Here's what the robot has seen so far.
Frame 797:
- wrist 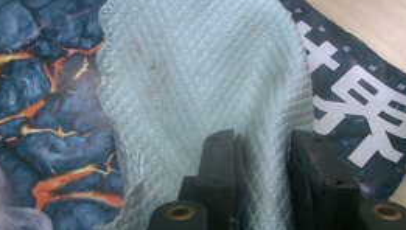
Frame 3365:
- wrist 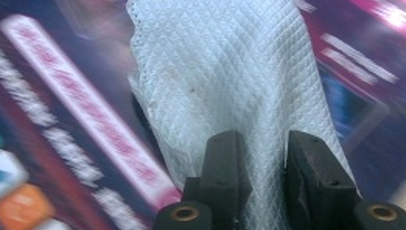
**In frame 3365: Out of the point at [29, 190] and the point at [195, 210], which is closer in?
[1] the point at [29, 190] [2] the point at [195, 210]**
2

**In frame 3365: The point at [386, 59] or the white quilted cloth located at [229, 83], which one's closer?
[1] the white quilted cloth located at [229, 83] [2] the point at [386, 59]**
1

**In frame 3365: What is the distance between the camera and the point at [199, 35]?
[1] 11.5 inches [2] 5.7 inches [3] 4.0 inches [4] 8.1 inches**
3

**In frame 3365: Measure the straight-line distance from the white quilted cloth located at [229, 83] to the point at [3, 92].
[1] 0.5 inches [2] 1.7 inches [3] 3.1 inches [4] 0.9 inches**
3

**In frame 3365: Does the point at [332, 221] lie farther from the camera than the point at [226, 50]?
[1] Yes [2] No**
2

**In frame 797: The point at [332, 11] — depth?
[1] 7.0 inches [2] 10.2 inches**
1

